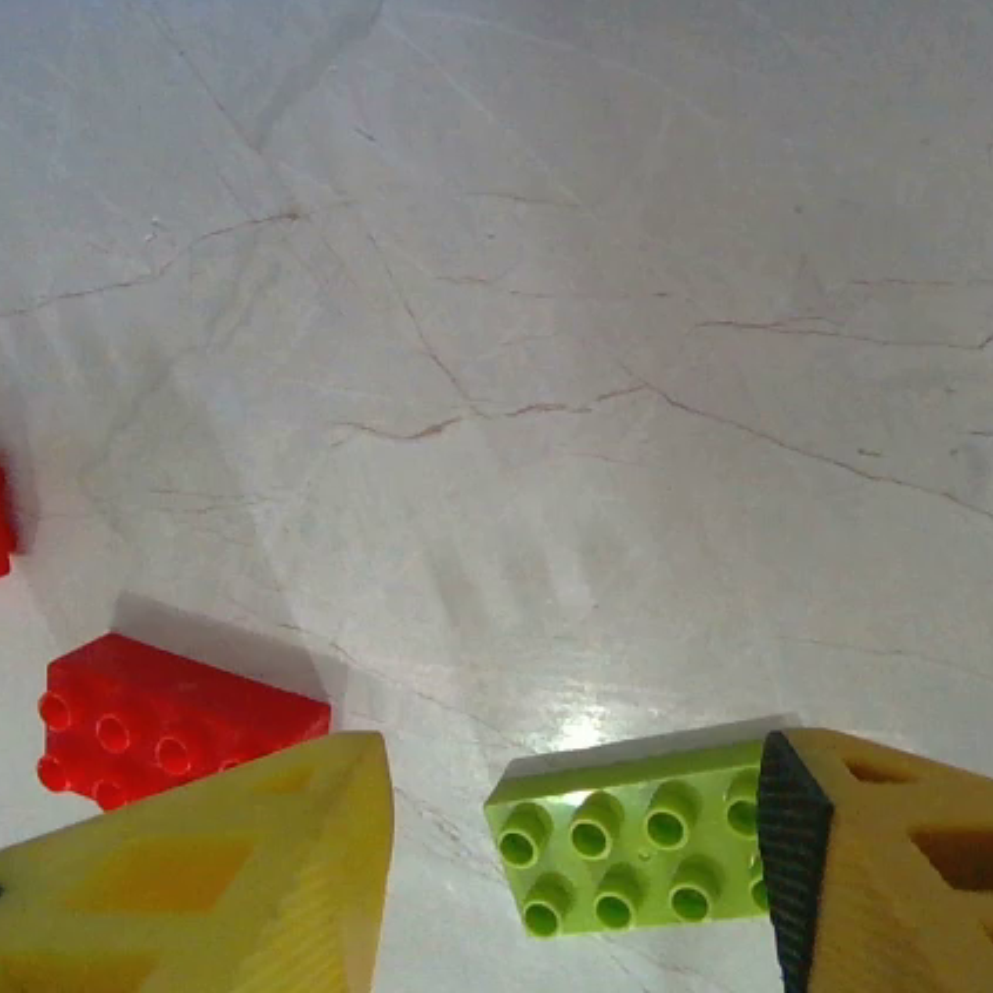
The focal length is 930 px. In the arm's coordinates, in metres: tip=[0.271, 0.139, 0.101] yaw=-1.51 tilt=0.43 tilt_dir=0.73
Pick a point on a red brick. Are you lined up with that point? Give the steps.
Red brick: at (177, 719)
Going straight down, the gripper lands at: (702, 556)
Error right in the image: about -0.112 m
Error up in the image: about -0.039 m
Image right, in the arm's axes = (cos(yaw), sin(yaw)) = (cos(-1.51), sin(-1.51)) = (0.061, -0.998)
Image up, in the arm's axes = (-sin(yaw), cos(yaw)) = (0.998, 0.061)
Move = error right * image right + error up * image up = -0.112 * (0.061, -0.998) + (-0.039) * (0.998, 0.061) = (-0.046, 0.109) m
Target = tip + move = (0.271, 0.139) + (-0.046, 0.109) = (0.225, 0.248) m
Distance to move = sqrt((-0.046)^2 + 0.109^2) = 0.118 m
Lined up (within 0.02 m)? 0.118 >= 0.02, so no
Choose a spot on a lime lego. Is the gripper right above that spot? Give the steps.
Lime lego: at (620, 855)
Going straight down, the gripper lands at: (702, 556)
Error right in the image: about -0.015 m
Error up in the image: about -0.060 m
Image right, in the arm's axes = (cos(yaw), sin(yaw)) = (cos(-1.51), sin(-1.51)) = (0.061, -0.998)
Image up, in the arm's axes = (-sin(yaw), cos(yaw)) = (0.998, 0.061)
Move = error right * image right + error up * image up = -0.015 * (0.061, -0.998) + (-0.060) * (0.998, 0.061) = (-0.061, 0.011) m
Target = tip + move = (0.271, 0.139) + (-0.061, 0.011) = (0.210, 0.150) m
Distance to move = sqrt((-0.061)^2 + 0.011^2) = 0.062 m
Lined up (within 0.02 m)? 0.062 >= 0.02, so no
